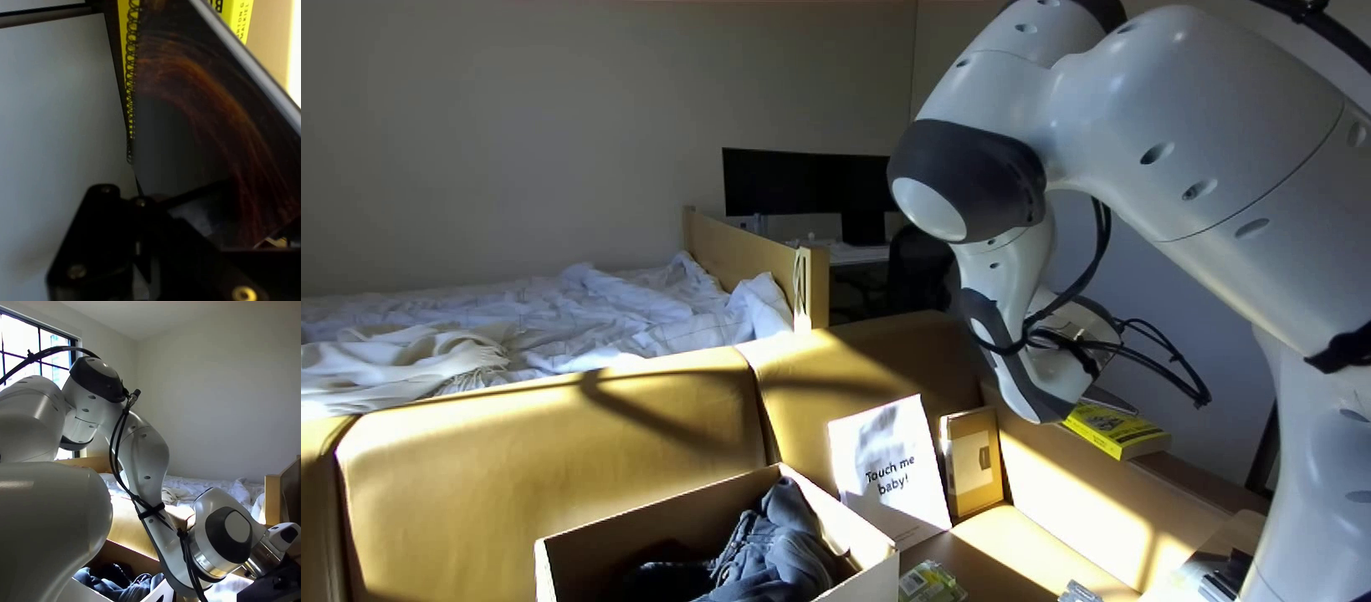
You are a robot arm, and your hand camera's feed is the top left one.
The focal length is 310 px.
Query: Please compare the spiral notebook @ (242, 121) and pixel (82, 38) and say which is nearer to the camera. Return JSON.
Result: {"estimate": "spiral notebook @ (242, 121)"}
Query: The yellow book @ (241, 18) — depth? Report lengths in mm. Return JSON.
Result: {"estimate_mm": 230}
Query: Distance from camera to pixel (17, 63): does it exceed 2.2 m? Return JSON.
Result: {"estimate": false}
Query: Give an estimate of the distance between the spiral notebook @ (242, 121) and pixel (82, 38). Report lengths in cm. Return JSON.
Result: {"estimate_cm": 156.7}
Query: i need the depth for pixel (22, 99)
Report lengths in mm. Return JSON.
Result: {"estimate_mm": 1421}
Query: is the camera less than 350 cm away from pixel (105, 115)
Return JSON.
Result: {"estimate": true}
